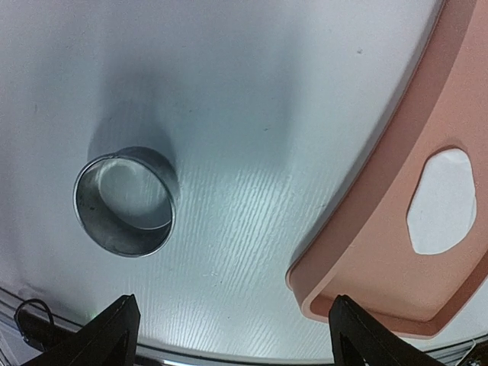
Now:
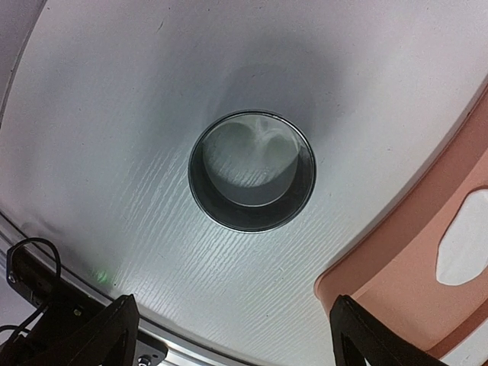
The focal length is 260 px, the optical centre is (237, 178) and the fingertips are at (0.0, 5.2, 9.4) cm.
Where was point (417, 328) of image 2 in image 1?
[409, 303]
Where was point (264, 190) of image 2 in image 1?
[159, 211]
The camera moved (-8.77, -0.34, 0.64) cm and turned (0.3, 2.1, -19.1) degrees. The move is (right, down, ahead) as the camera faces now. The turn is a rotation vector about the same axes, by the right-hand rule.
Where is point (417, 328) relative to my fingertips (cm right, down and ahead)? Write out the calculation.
Same point in image 1: (409, 303)
Lens distortion: too large to triangulate
Estimated depth ~ 20.4 cm
Right of the camera ~ 19.7 cm
Down from the camera ~ 16.4 cm
Offset = (right, down, depth) - fingertips = (19.7, 16.4, 20.4) - (0.0, 5.2, 9.4) = (19.7, 11.2, 11.0) cm
Would closing now pinch that exact spot? no
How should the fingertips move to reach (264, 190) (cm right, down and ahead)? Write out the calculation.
Same point in image 1: (159, 211)
Lens distortion: small
Corrected for the turn = (159, 211) rotated by (-0.3, -2.1, 19.1) degrees = (142, 183)
Shift in x = 142 - 264 = -122 px
Pixels from centre = 142 - 237 = -95 px
Depth = (focal length * move right - pixels from centre * move ahead) / shift = (260 * (-8.77) - (-95) * 0.64) / (-122) = (-2280.2 - (-60.8)) / (-122) = -2219.4 / (-122) = 18.2 cm
Right of the camera = (x - centre x) * depth / focal length = (264 - 237) * 18.2 / 260 = 1.9 cm
Down from the camera = (y - centre y) * depth / focal length = (190 - 178) * 18.2 / 260 = 0.8 cm
Offset = (right, down, depth) - fingertips = (1.9, 0.8, 18.2) - (0.0, 5.2, 9.4) = (1.9, -4.4, 8.8) cm
Would closing now pinch that exact spot? no
